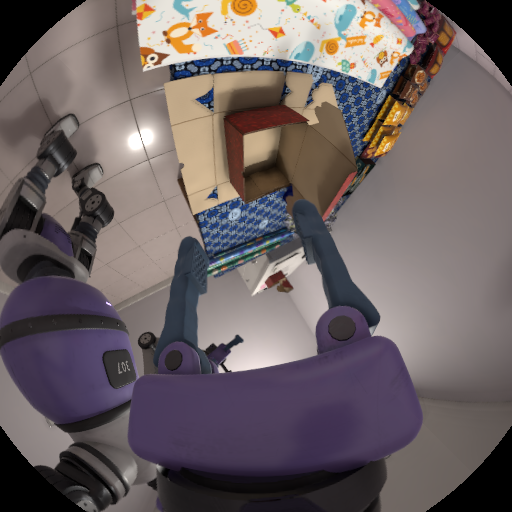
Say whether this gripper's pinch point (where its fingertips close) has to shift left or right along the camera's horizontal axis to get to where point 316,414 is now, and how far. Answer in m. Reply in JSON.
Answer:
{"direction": "right", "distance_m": 0.019}

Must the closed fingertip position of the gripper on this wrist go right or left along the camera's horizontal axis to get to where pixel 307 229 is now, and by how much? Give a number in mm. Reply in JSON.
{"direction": "right", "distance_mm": 35}

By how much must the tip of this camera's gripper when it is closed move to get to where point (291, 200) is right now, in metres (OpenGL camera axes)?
(0.089, 0.114, -0.279)

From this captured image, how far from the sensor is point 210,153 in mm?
294

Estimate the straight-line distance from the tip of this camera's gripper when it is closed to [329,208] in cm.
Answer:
22.5

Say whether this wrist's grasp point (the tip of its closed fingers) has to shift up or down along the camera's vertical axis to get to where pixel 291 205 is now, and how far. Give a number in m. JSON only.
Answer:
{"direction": "up", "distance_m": 0.103}

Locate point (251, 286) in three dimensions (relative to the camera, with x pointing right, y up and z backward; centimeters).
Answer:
(-4.6, -31.5, -189.2)

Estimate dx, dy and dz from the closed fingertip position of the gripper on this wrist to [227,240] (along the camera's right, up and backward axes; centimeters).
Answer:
(-9.6, 4.1, -52.6)

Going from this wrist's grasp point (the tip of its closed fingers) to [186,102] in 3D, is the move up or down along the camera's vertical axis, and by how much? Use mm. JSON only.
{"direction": "up", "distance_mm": 199}

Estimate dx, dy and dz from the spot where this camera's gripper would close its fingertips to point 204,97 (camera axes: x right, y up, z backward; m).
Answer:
(-0.068, 0.215, -0.057)

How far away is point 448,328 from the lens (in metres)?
0.58

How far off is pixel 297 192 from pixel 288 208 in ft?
0.17

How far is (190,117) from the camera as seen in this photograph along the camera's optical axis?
0.686 feet

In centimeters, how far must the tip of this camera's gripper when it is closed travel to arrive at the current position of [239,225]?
48.6

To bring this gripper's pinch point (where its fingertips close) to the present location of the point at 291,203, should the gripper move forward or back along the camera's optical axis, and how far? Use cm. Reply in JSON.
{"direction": "forward", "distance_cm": 28.2}

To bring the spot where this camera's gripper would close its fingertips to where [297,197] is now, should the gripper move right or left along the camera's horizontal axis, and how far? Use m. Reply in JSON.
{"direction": "right", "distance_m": 0.100}

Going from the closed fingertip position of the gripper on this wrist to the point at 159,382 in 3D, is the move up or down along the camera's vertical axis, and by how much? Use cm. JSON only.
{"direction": "down", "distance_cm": 5.5}

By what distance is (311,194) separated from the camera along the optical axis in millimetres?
350
